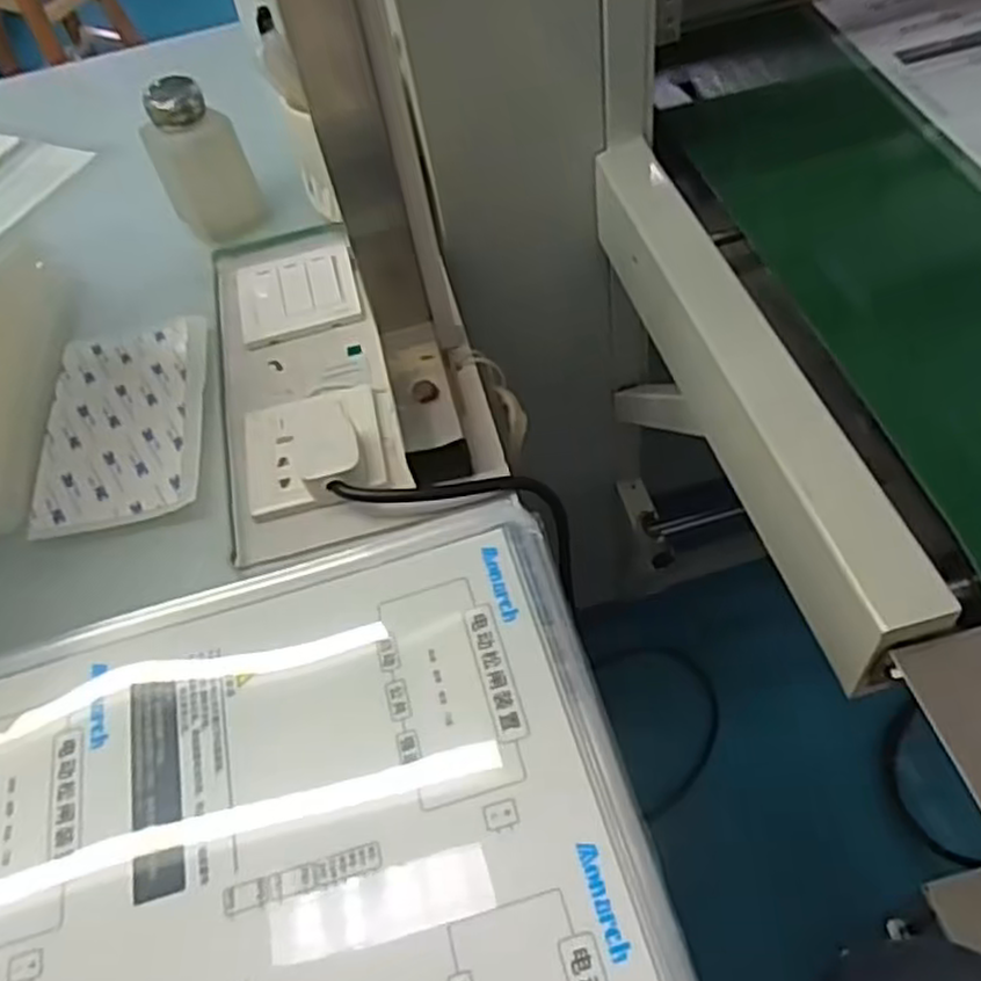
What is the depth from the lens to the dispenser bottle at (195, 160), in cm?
63.5
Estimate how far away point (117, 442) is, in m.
0.552
